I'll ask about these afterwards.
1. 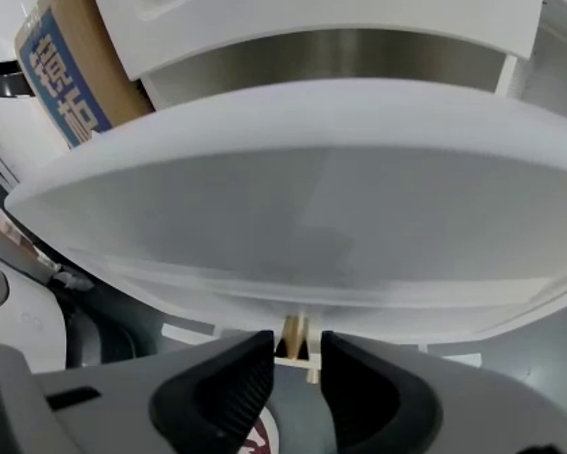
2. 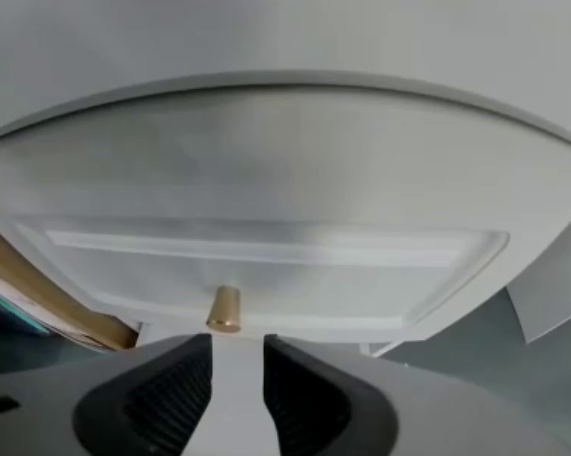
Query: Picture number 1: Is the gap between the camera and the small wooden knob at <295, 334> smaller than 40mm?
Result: No.
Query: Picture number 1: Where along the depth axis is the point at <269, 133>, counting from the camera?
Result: 45mm.
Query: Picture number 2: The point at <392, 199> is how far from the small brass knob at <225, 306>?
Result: 103mm.
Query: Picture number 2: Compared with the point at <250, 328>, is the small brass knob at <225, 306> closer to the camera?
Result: Yes.
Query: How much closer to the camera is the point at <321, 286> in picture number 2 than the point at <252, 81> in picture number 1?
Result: 44mm.
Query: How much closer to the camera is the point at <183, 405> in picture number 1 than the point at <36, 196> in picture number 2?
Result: 24mm.
